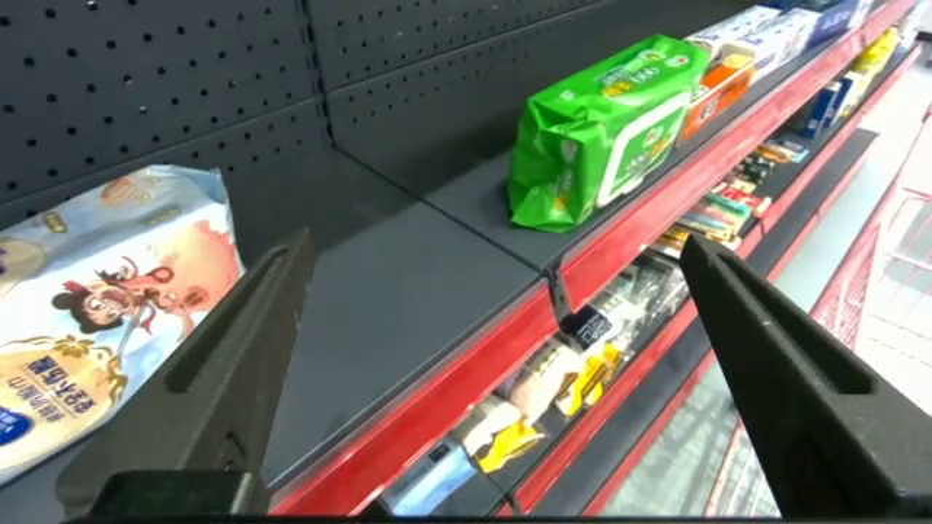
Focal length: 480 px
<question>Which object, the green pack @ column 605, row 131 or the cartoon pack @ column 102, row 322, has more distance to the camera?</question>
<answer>the green pack</answer>
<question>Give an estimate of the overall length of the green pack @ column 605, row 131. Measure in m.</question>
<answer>about 0.211 m</answer>
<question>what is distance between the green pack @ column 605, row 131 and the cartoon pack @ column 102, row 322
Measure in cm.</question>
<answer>about 32.9 cm</answer>
